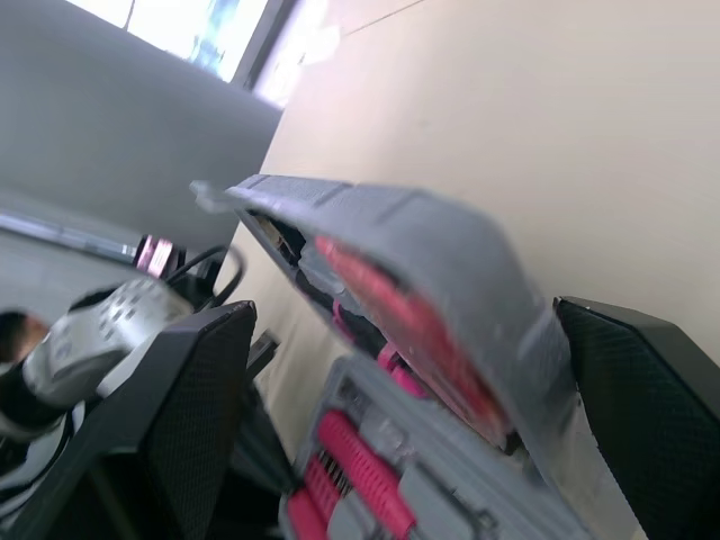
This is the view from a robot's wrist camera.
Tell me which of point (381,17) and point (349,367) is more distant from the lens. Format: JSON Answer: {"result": "point (381,17)"}
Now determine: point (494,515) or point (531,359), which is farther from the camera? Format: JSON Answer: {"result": "point (494,515)"}
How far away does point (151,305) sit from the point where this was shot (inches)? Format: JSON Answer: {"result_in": 10.9}
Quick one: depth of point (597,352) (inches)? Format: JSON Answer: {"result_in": 3.1}
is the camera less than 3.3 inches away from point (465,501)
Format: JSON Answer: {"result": false}
